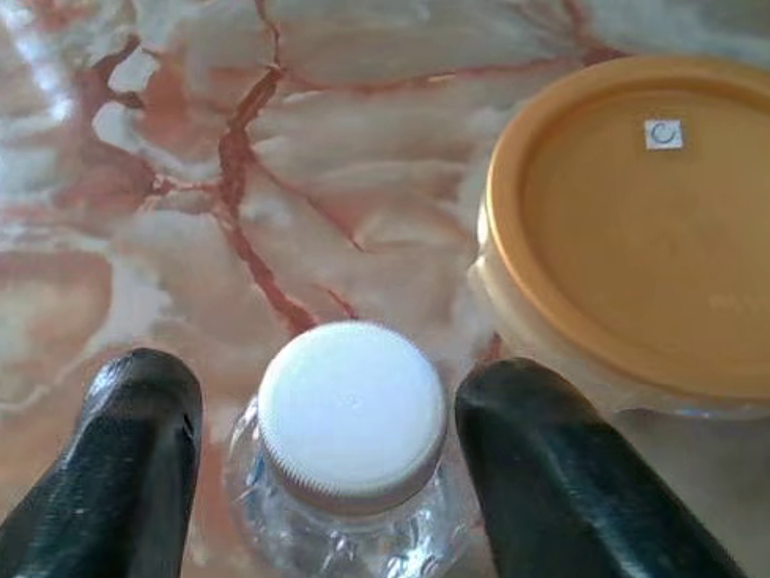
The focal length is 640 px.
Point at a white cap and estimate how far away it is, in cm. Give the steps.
Location: (351, 397)
Edge pixels: (351, 322), (351, 512)
Size in pixels = 512 - 322 = 190 px
Real size ~ 3.0 cm
Distance from the camera = focal length * real size / size in pixels = 640 * 3.0 / 190 = 10.1 cm
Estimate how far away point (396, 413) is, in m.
0.094
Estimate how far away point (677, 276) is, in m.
0.200
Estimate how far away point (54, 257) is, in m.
0.276
